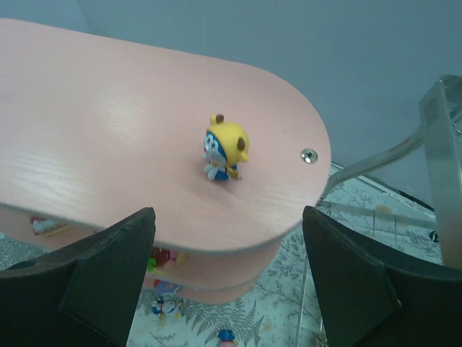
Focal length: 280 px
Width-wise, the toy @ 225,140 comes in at 1.1 inches.
